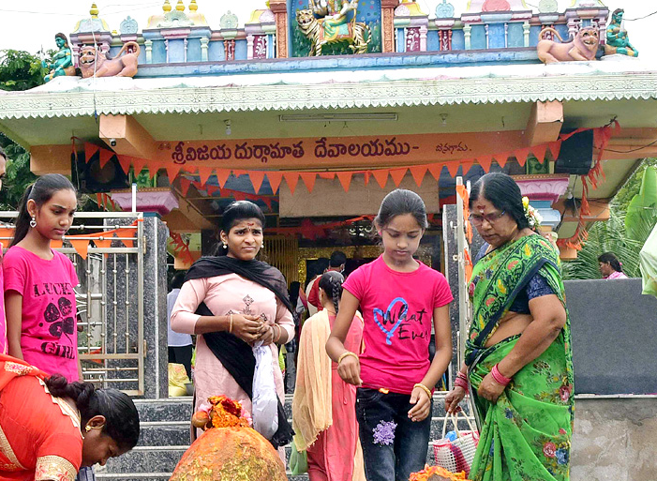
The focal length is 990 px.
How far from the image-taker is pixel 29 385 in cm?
321

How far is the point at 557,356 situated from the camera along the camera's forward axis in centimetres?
407

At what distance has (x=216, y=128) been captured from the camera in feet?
39.2

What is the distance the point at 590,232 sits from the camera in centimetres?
1945

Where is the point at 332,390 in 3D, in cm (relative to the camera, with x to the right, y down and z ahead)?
(2, 99, 650)

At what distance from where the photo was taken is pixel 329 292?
6565mm

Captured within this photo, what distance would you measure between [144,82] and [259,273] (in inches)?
306

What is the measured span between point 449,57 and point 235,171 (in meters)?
2.96

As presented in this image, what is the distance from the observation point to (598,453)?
330 inches

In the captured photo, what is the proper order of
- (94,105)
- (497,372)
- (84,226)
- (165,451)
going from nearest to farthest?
(497,372) < (165,451) < (84,226) < (94,105)

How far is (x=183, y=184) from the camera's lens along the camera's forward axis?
1273cm

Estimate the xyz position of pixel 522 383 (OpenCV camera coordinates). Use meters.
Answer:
(0.80, 0.59, 4.03)

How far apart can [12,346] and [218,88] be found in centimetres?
739

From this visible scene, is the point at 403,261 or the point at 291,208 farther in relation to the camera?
the point at 291,208

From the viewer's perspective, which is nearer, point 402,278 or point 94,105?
point 402,278

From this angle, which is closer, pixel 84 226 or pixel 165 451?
pixel 165 451

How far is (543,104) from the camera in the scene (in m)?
11.0

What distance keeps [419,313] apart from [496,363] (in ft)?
2.40

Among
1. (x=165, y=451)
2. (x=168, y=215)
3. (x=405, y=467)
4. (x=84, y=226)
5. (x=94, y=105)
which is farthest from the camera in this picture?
(x=168, y=215)

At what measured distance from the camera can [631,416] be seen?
839cm

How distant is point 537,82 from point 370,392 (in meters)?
6.99

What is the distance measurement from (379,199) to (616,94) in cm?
338

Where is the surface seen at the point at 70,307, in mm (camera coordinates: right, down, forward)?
(-1107, 286, 4237)
